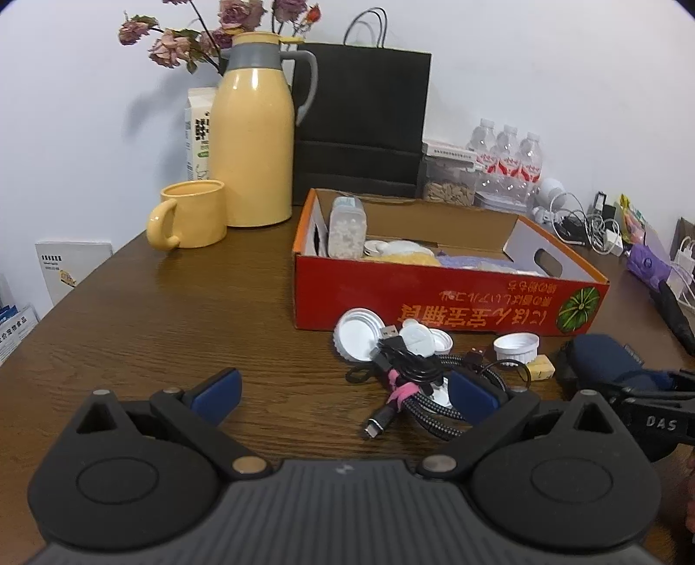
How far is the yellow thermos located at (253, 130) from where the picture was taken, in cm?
around 41.5 centimetres

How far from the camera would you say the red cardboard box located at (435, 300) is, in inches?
around 10.3 inches

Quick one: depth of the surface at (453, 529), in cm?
around 4.1 centimetres

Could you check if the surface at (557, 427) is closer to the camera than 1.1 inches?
no

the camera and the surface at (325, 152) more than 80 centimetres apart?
no

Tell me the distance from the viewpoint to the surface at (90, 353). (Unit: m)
around 0.216 metres

